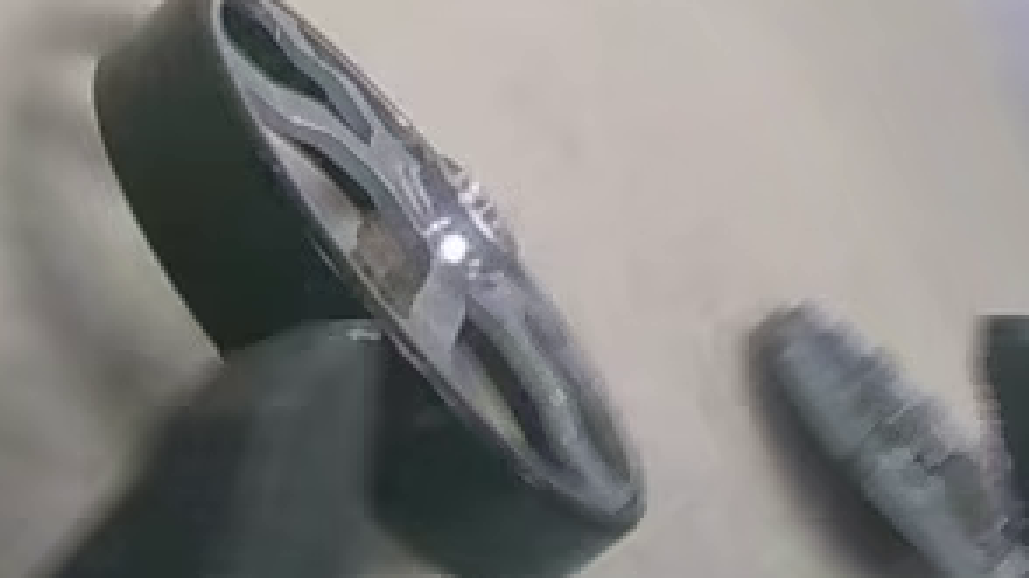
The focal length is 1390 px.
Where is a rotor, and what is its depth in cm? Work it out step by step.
Pixel: (351, 271)
Endpoints: (133, 39), (607, 544)
Size in the image = sqrt((607 - 133)^2 + (544 - 39)^2) = 693 px
True size: about 7.4 cm
Distance = focal length * true size / size in the image = 1390 * 7.4 / 693 = 14.8 cm
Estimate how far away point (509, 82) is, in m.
0.24
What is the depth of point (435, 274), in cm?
18.0
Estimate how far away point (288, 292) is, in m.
0.14
